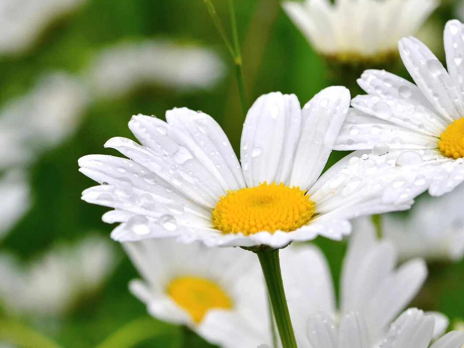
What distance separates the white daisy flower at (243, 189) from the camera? 19.3 cm
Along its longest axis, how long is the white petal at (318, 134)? 1.7 cm
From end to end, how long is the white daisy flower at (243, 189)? 4.8 cm
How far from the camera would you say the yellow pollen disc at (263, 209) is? 18.2 cm
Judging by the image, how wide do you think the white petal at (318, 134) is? 0.6 cm
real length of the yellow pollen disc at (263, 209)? 1.6 cm
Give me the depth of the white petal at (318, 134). 19.4 cm
